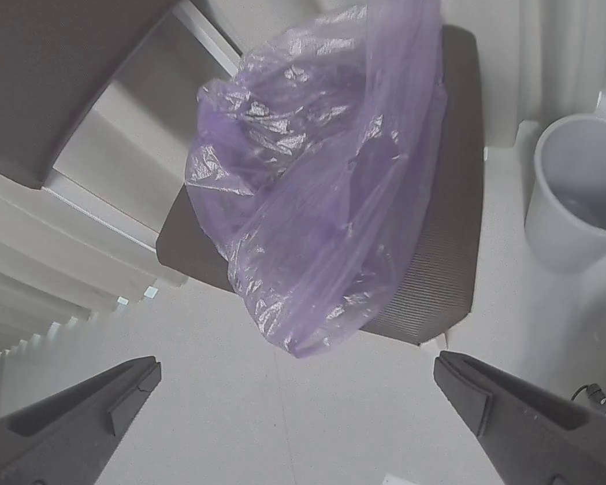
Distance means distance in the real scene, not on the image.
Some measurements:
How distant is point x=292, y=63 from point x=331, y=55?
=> about 0.052 m
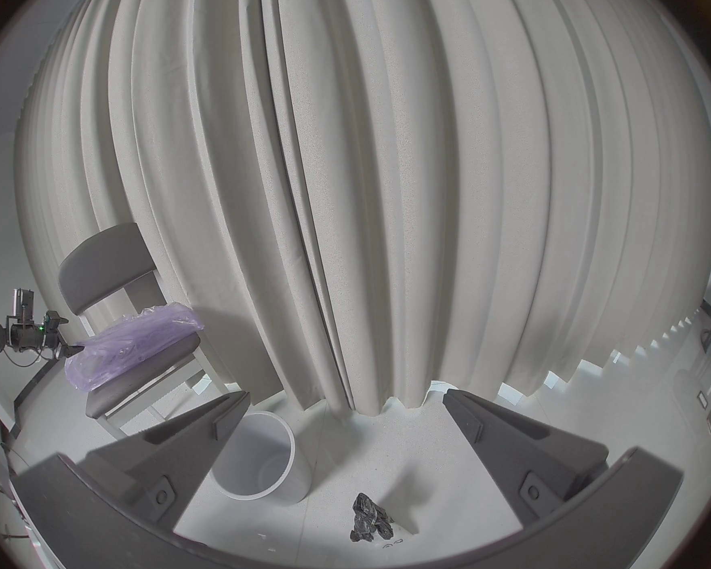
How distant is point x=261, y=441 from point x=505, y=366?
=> about 0.739 m
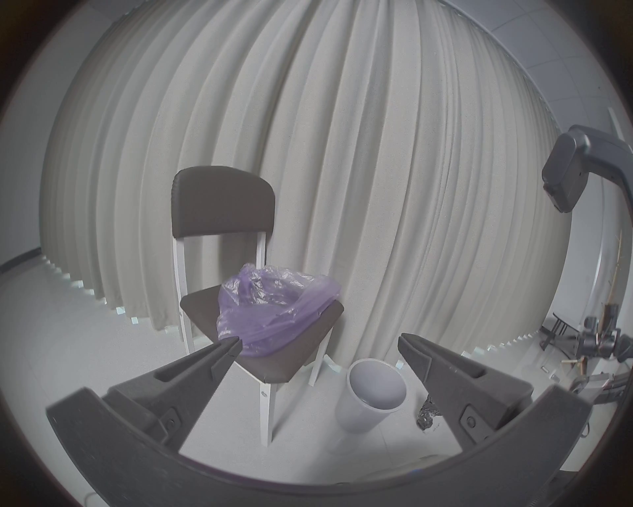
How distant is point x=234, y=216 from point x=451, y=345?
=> about 1.344 m
